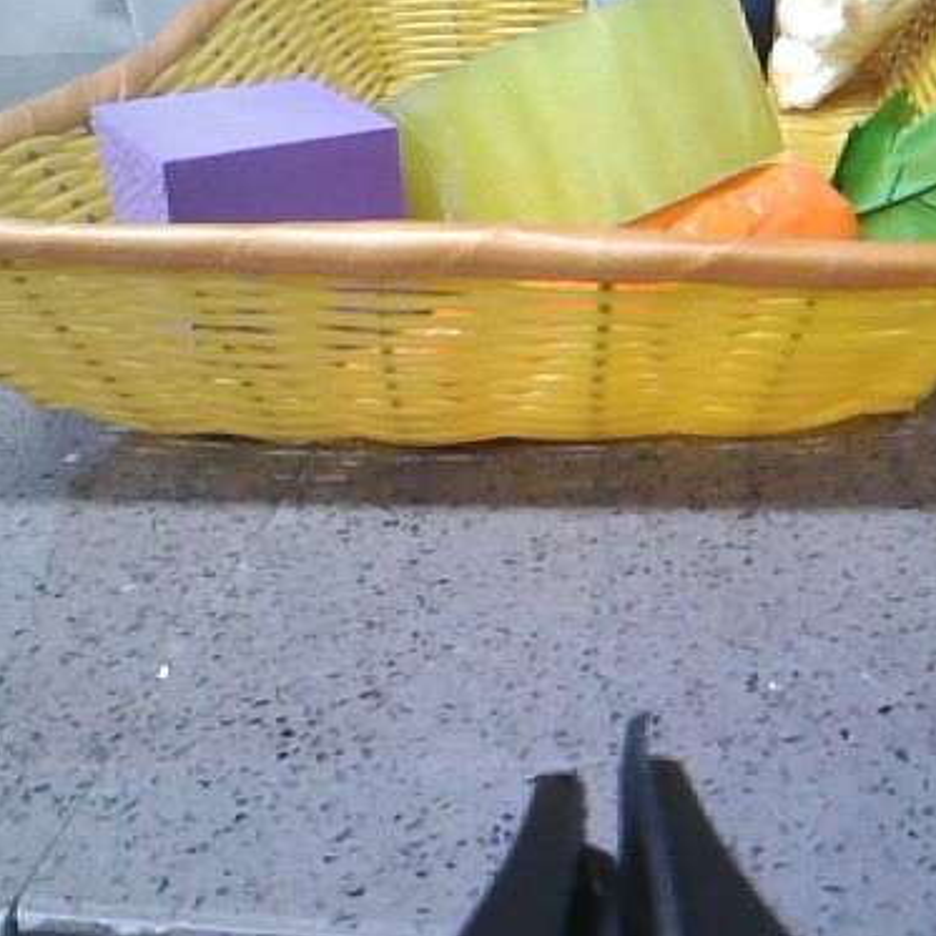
Q: Suppose the purple block at pixel column 277, row 151 gets carried past the orange carrot to its far side. Would it go left or right across the image?
A: right
Q: If you reflected this image in a mirror held along its side edge, would the reflection show the orange carrot to the right or left of the purple block at pixel column 277, row 151?
A: left
